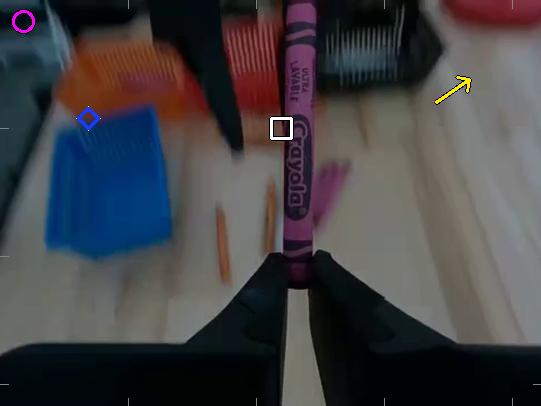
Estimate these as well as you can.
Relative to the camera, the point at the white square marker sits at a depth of 43.8 centimeters.
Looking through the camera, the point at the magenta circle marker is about 61.7 centimeters away.
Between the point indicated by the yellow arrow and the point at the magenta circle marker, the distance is 71.1 centimeters.
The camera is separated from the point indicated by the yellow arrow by 45.7 centimeters.
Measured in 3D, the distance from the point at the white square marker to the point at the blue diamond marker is 23.7 centimeters.
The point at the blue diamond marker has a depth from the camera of 44.2 centimeters.
